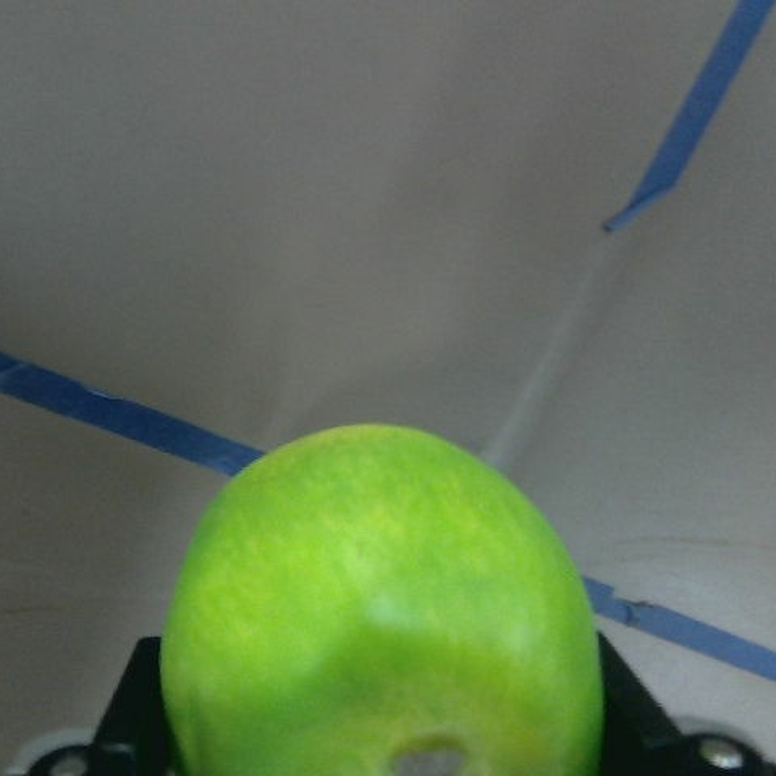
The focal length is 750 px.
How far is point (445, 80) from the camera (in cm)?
19.1
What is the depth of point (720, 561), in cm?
23.6
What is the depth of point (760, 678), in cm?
24.9
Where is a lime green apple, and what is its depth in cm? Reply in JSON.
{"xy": [380, 607], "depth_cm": 12.7}
